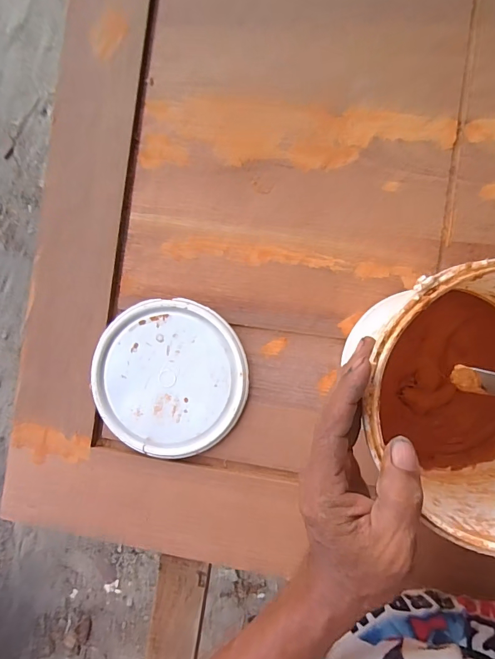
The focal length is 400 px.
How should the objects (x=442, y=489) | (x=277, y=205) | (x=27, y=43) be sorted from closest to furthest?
(x=442, y=489) < (x=277, y=205) < (x=27, y=43)

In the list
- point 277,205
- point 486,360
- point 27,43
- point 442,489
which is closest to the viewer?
point 442,489

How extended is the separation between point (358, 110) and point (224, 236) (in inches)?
7.94

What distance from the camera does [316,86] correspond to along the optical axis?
1.447 feet

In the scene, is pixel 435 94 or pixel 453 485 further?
pixel 435 94

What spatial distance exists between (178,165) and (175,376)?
246mm

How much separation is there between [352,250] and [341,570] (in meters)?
0.311

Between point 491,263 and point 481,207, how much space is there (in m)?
0.219

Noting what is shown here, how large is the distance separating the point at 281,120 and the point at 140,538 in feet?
1.653

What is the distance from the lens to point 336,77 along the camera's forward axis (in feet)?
1.438

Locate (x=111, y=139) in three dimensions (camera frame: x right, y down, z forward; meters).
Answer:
(-0.160, -0.223, 0.465)

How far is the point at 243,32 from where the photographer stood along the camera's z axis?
44.7cm

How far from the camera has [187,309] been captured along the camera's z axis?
44.7 centimetres

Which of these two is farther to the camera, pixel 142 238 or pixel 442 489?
pixel 142 238

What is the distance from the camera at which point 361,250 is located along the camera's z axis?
435 mm

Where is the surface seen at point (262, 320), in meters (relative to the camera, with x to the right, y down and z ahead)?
(0.017, -0.010, 0.451)

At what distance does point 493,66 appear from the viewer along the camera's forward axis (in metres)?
0.419

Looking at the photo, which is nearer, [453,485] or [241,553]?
[453,485]

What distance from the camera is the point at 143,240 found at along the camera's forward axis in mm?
466

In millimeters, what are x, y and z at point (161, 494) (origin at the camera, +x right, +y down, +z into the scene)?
(-101, 194, 463)

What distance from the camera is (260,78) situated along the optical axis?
447 mm

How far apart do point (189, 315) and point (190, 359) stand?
0.049 meters

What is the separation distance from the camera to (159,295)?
1.523 ft
